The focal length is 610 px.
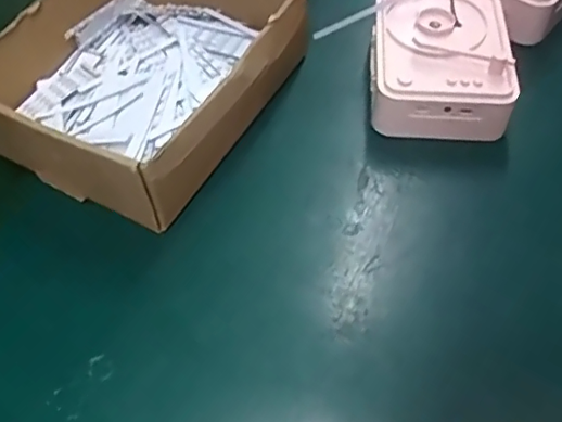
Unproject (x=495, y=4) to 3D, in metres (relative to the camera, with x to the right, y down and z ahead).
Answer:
(0.166, -0.160, 0.473)

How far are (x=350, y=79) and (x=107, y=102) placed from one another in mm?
187

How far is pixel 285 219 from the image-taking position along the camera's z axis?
0.419 meters

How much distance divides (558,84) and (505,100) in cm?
8.7

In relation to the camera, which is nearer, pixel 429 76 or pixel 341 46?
pixel 429 76

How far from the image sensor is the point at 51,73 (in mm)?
481

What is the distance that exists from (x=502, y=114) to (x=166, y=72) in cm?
24.9

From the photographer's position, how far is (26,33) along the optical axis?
443 millimetres

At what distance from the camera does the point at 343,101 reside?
47.1 centimetres

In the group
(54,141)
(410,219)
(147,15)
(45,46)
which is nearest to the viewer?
(54,141)

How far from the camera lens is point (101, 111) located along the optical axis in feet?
1.466

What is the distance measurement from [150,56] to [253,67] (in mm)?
107

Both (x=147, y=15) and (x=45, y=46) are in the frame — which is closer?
(x=45, y=46)

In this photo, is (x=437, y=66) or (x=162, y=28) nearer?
(x=437, y=66)

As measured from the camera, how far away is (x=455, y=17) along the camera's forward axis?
45.8cm

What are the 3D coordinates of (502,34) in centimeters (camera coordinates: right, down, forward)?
(16.6, -13.3, 45.8)

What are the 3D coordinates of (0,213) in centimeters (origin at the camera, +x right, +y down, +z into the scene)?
(-19.5, 0.1, 42.2)

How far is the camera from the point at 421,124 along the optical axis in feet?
1.431

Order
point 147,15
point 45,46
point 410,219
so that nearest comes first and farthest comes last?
point 410,219
point 45,46
point 147,15

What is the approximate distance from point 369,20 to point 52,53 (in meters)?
0.250

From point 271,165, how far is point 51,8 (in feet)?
0.682

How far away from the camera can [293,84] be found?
49.9 centimetres

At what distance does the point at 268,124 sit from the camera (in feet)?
1.566
